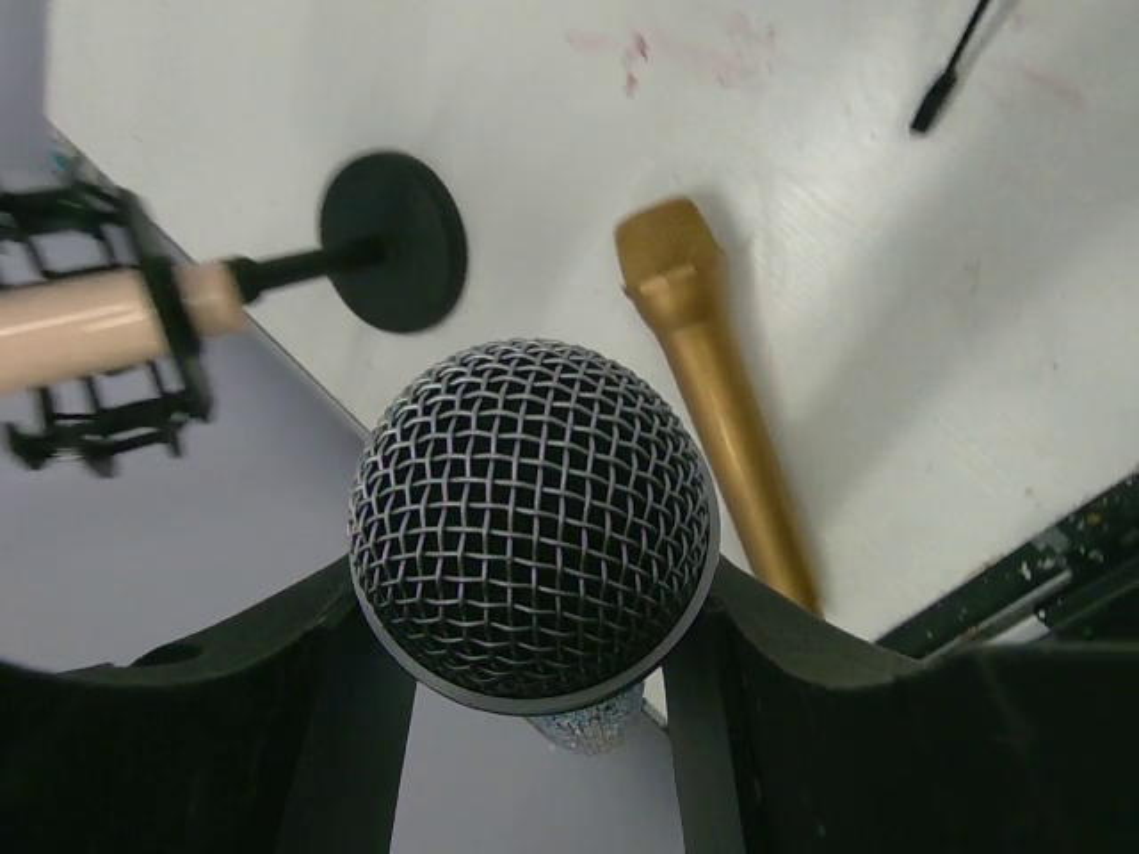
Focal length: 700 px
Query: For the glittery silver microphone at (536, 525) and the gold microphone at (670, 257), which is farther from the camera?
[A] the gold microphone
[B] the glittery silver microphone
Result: A
